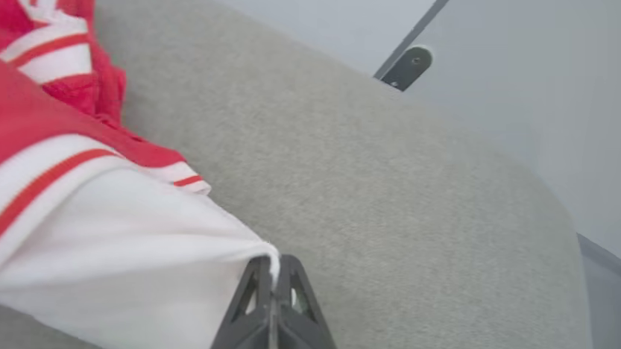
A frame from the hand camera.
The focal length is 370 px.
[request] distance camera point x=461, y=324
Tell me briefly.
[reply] Maybe 26.2 centimeters.
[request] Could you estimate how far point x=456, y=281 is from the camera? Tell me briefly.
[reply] Its depth is about 27.9 centimeters.
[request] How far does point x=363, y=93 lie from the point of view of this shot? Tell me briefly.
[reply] The camera is 33.5 centimeters from point x=363, y=93.
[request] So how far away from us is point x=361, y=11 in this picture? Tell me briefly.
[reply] I'd say 49.8 centimeters.
